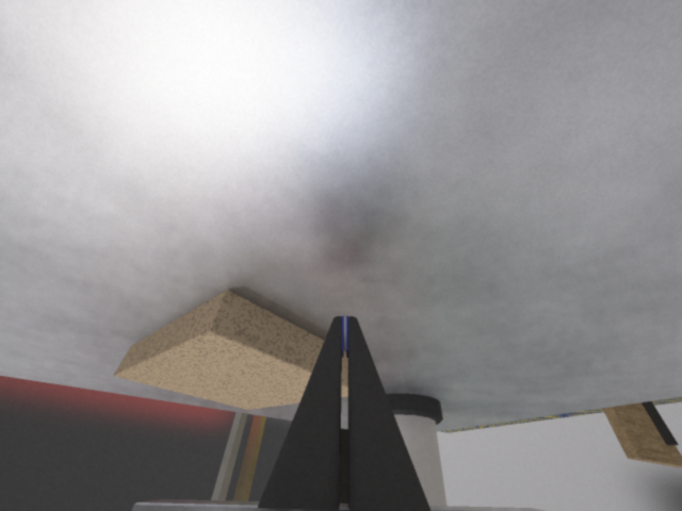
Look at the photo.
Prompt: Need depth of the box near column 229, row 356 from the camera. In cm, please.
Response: 16.9 cm

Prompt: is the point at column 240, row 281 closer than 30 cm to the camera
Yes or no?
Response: yes

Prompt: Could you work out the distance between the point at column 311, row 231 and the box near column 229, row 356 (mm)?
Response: 108 mm

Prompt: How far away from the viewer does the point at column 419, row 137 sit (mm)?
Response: 83 mm

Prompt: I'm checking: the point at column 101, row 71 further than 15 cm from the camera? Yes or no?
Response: no

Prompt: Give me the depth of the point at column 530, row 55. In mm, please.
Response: 66 mm

